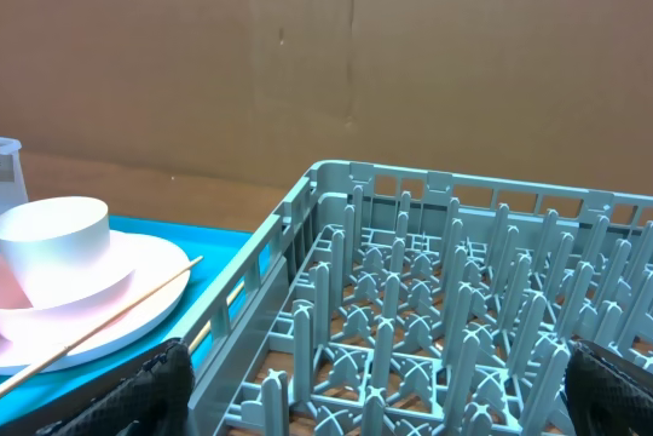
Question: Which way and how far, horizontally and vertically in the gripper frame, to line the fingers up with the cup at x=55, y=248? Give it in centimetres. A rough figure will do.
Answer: left: 24, down: 7

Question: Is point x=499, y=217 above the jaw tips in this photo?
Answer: yes

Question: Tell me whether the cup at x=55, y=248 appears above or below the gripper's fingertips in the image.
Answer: above

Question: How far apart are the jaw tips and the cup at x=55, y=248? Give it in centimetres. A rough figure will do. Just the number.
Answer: 31

